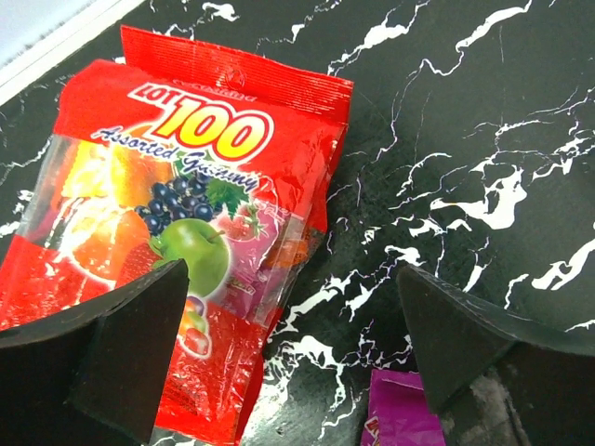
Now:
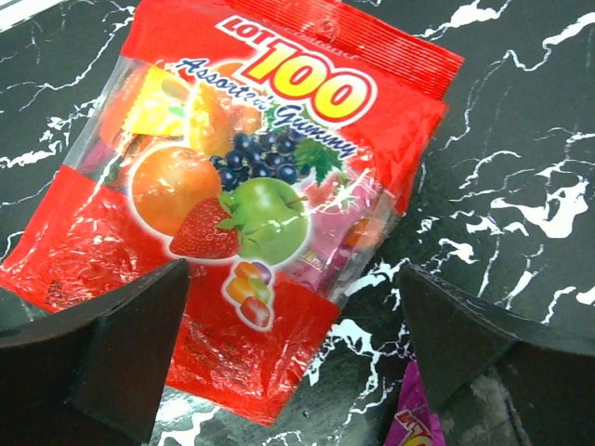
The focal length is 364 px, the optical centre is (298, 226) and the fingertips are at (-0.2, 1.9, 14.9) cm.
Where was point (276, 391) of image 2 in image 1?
[224, 414]
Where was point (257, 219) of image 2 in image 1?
[185, 257]
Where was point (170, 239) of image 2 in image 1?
[113, 283]
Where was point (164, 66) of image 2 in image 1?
[86, 138]
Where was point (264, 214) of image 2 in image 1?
[191, 251]
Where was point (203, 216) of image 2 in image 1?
[138, 260]
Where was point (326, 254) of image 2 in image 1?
[248, 280]
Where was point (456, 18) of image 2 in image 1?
[369, 39]
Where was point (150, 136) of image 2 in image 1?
[83, 198]
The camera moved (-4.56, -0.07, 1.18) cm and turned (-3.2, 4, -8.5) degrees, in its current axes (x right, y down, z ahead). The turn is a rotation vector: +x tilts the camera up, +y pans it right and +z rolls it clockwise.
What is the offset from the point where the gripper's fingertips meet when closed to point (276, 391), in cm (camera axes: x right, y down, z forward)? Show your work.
Match in image 1: (224, 414)
Lens distortion: small
Corrected for the turn = (224, 414) rotated by (3.2, -4, 8.5) degrees = (174, 378)
Shift in x = 174 - 276 = -102 px
Pixels from centre = 174 - 298 = -124 px
Depth = (focal length * move right - pixels from centre * move ahead) / shift = (364 * (-4.56) - (-124) * 1.18) / (-102) = (-1659.84 - (-146.32)) / (-102) = -1513.52 / (-102) = 14.8 cm
Right of the camera = (x - centre x) * depth / focal length = (276 - 298) * 14.8 / 364 = -0.9 cm
Down from the camera = (y - centre y) * depth / focal length = (391 - 226) * 14.8 / 364 = 6.7 cm
Offset = (right, down, depth) - fingertips = (-0.9, 6.7, 14.8) - (-0.2, 1.9, 14.9) = (-0.7, 4.8, -0.1) cm
If I closed now, would that point be between the fingertips? no
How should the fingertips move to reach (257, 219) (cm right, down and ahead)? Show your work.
Match in image 1: (185, 257)
Lens distortion: small
Corrected for the turn = (185, 257) rotated by (3.2, -4, 8.5) degrees = (155, 218)
Shift in x = 155 - 257 = -102 px
Pixels from centre = 155 - 298 = -143 px
Depth = (focal length * move right - pixels from centre * move ahead) / shift = (364 * (-4.56) - (-143) * 1.18) / (-102) = (-1659.84 - (-168.74)) / (-102) = -1491.1 / (-102) = 14.6 cm
Right of the camera = (x - centre x) * depth / focal length = (257 - 298) * 14.6 / 364 = -1.6 cm
Down from the camera = (y - centre y) * depth / focal length = (219 - 226) * 14.6 / 364 = -0.3 cm
Offset = (right, down, depth) - fingertips = (-1.6, -0.3, 14.6) - (-0.2, 1.9, 14.9) = (-1.4, -2.2, -0.3) cm
If I closed now, would that point be between the fingertips? maybe
